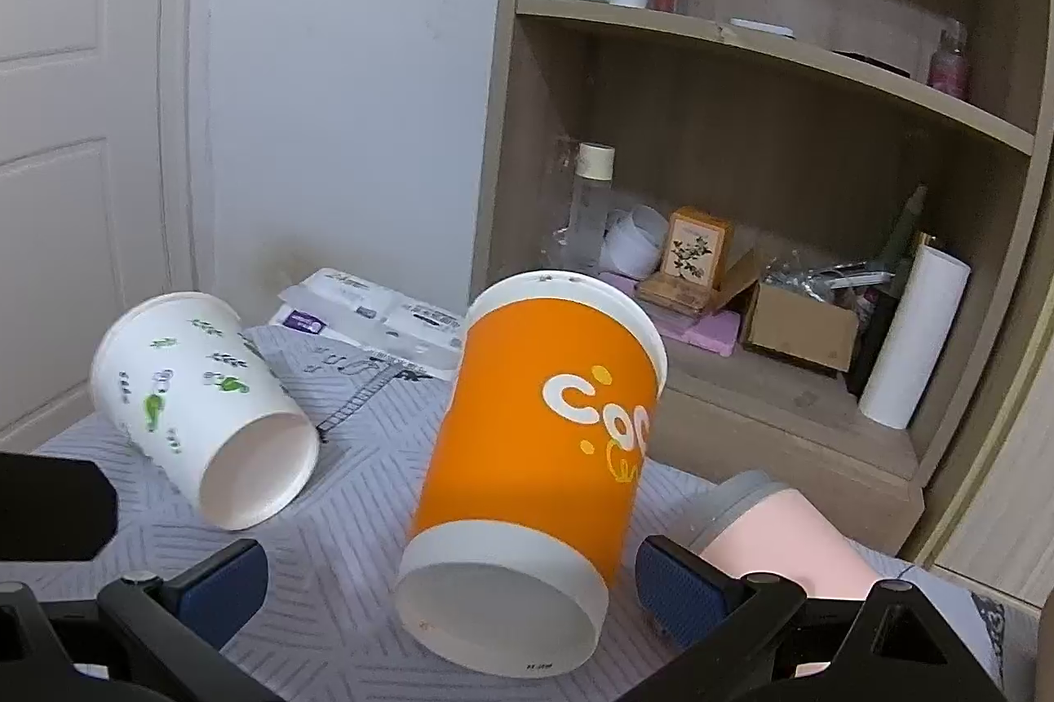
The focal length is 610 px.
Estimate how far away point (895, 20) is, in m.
0.445
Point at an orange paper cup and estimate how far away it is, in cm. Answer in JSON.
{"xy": [510, 562], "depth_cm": 14.5}
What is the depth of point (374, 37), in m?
0.881
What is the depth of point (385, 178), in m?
0.998
